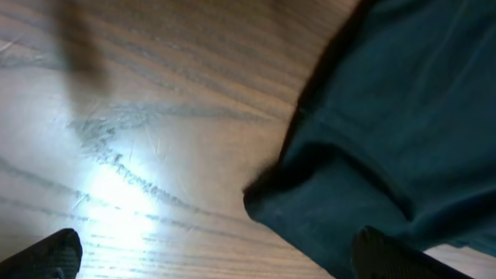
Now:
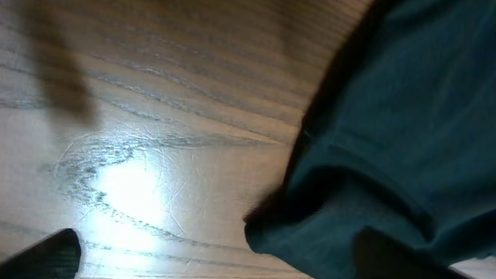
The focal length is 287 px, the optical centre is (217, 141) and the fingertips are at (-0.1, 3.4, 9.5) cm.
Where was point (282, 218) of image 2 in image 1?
[277, 189]
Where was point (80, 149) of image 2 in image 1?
[104, 110]
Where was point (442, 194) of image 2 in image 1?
[420, 182]
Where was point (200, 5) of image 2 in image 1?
out of view
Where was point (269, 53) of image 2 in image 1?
[270, 37]
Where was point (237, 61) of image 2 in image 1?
[243, 42]
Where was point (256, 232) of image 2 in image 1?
[254, 201]
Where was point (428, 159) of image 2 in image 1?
[409, 145]
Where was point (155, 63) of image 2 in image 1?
[175, 38]
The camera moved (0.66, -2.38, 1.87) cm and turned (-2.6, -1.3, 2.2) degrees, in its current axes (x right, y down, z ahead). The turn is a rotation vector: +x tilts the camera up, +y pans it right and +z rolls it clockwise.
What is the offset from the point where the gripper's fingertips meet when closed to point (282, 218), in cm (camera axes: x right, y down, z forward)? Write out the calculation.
Match in image 1: (277, 189)
Lens distortion: small
Without the rotation = (277, 189) rotated by (2.6, 1.3, -2.2) degrees = (285, 173)
Disparity in y = 173 − 218 = -45 px
Pixels from centre = 173 − 141 = 32 px
Depth = (focal length × move down − pixels from centre × move ahead) / disparity = (287 × (-2.38) − 32 × 1.87) / (-45) = (-683.06 − 59.84) / (-45) = -742.9 / (-45) = 16.5 cm
Right of the camera = (x − centre x) × depth / focal length = (282 − 217) × 16.5 / 287 = 3.7 cm
Down from the camera = (y − centre y) × depth / focal length = (218 − 141) × 16.5 / 287 = 4.4 cm
Offset = (right, down, depth) − fingertips = (3.7, 4.4, 16.5) − (-0.1, 3.4, 9.5) = (3.8, 1.0, 7.0) cm
Between the fingers? no
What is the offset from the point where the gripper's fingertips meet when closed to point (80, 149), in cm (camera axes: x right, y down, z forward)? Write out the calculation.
Match in image 1: (104, 110)
Lens distortion: small
Without the rotation = (104, 110) rotated by (2.6, 1.3, -2.2) degrees = (110, 101)
Disparity in y = 101 − 149 = -48 px
Pixels from centre = 101 − 141 = -40 px
Depth = (focal length × move down − pixels from centre × move ahead) / disparity = (287 × (-2.38) − (-40) × 1.87) / (-48) = (-683.06 − (-74.8)) / (-48) = -608.26 / (-48) = 12.7 cm
Right of the camera = (x − centre x) × depth / focal length = (80 − 217) × 12.7 / 287 = -6.1 cm
Down from the camera = (y − centre y) × depth / focal length = (149 − 141) × 12.7 / 287 = 0.4 cm
Offset = (right, down, depth) − fingertips = (-6.1, 0.4, 12.7) − (-0.1, 3.4, 9.5) = (-6.0, -3.0, 3.2) cm
Between the fingers? no
